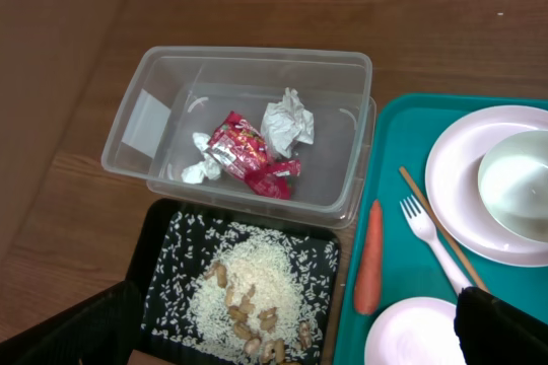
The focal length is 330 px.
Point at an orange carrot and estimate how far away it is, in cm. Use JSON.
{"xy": [370, 270], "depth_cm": 36.8}
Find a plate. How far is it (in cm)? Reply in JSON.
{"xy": [463, 145], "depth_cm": 39.8}
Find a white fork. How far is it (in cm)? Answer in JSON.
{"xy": [419, 222], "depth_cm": 38.4}
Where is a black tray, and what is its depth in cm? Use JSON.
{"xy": [153, 345], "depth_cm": 42.6}
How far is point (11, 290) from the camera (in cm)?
51.0
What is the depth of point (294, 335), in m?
0.388
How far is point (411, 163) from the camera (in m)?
0.414
